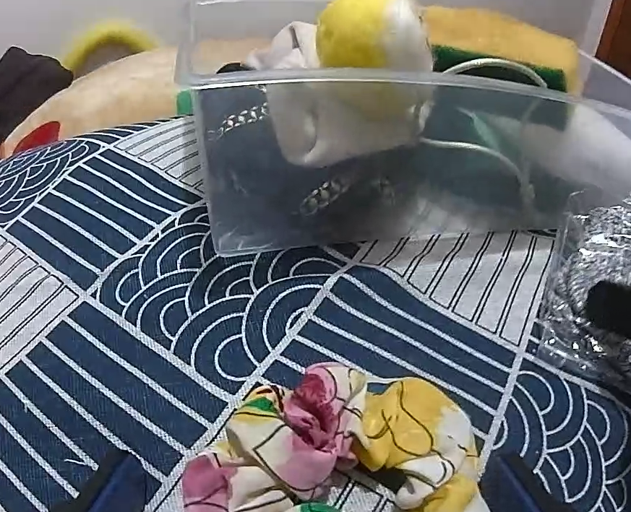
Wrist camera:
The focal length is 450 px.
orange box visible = no
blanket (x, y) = (113, 85)
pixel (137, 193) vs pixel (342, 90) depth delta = 7 centimeters
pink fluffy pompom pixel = no pink fluffy pompom visible
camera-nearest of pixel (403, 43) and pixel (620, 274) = pixel (403, 43)
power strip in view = no
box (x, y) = (243, 222)
